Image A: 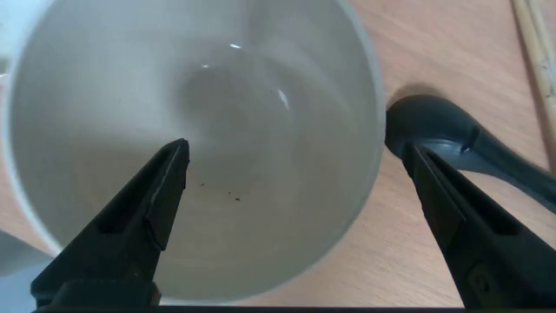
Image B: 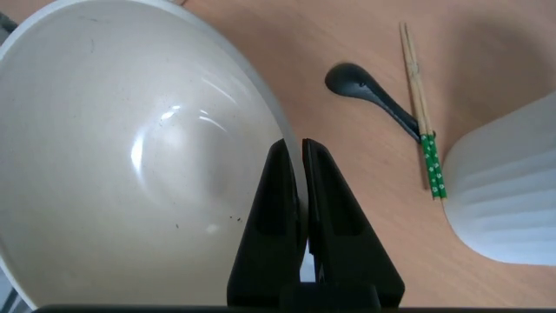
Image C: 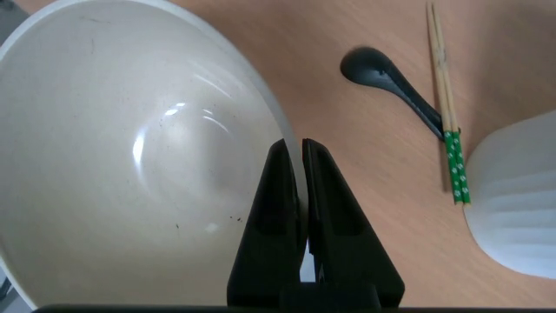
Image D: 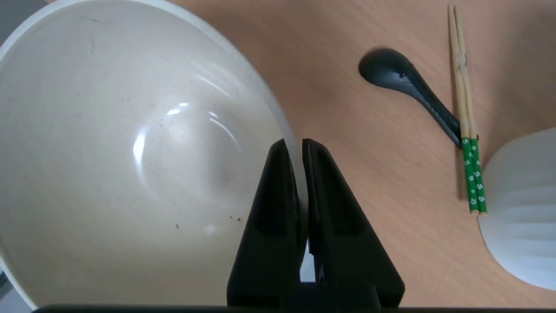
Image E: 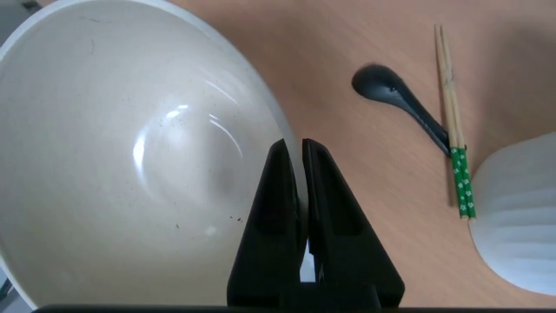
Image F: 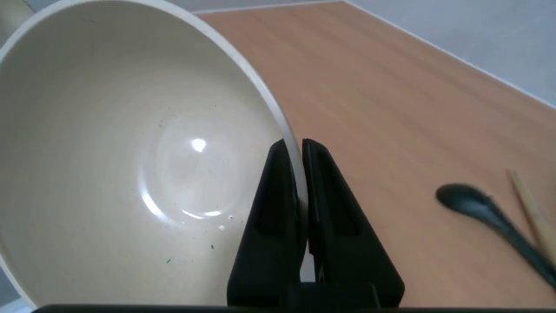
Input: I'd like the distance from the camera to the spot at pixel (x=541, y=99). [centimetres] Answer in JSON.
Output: {"result_cm": 53.1}
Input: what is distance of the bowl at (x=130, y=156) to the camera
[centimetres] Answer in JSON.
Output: {"result_cm": 16.7}
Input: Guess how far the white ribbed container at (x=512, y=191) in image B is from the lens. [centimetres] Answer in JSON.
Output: {"result_cm": 22.2}
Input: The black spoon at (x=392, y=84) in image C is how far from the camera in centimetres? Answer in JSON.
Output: {"result_cm": 27.5}
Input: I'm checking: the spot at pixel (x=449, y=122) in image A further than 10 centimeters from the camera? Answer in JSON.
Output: {"result": true}
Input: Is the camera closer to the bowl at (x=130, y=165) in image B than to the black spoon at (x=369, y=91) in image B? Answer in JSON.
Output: {"result": true}
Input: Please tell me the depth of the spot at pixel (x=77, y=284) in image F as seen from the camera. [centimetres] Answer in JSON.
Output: {"result_cm": 14.2}
